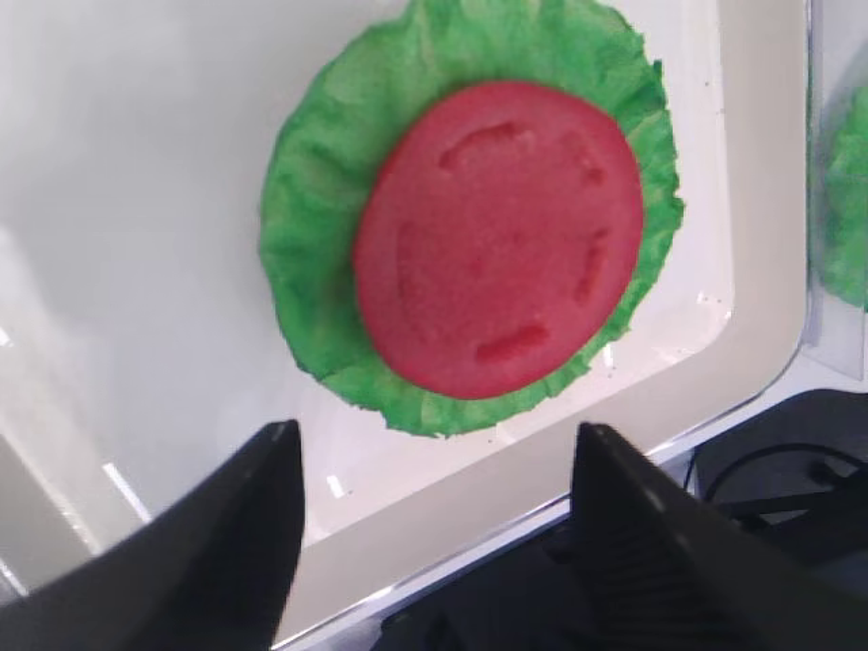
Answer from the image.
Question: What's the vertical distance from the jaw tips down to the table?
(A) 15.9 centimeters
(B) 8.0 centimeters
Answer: (B)

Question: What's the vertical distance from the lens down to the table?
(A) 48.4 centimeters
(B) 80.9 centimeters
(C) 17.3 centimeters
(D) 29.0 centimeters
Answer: (C)

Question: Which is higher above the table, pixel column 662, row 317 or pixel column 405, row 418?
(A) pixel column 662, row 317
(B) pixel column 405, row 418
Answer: (B)

